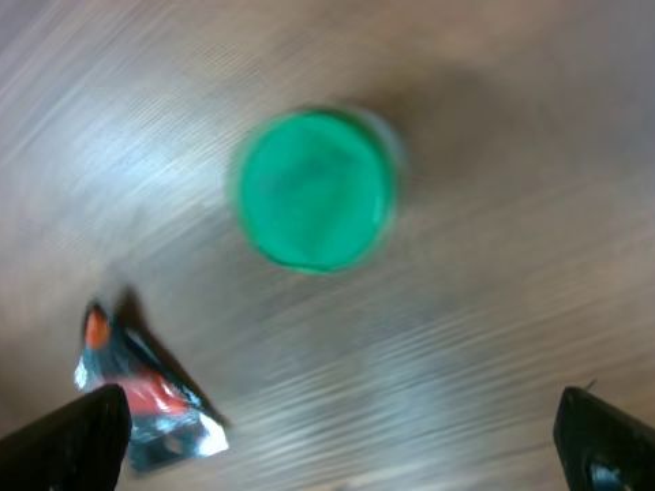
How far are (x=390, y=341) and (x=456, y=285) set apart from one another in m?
0.06

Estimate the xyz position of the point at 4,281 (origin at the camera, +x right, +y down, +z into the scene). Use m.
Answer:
(-0.248, 0.028, 0.346)

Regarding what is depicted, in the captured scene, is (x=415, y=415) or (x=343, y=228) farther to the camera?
(x=415, y=415)

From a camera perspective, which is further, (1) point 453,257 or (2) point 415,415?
(2) point 415,415

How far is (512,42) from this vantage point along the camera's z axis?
0.21m

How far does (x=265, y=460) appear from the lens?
35.1cm

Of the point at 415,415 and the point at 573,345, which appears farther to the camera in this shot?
the point at 415,415

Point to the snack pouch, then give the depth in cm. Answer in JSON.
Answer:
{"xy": [143, 396], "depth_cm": 32.0}

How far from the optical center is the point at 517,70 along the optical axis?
0.22 m

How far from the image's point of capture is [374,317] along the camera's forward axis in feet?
0.93

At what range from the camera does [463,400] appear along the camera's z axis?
291mm

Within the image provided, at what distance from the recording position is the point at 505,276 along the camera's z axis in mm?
255

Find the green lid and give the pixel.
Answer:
(317, 190)

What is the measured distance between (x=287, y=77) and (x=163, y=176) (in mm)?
103

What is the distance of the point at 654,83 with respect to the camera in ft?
0.67

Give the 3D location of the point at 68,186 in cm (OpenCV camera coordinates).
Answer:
(-17.4, -4.0, 30.2)

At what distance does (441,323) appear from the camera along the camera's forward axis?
275mm

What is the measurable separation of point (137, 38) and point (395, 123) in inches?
6.14

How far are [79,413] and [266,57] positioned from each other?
21.1 centimetres
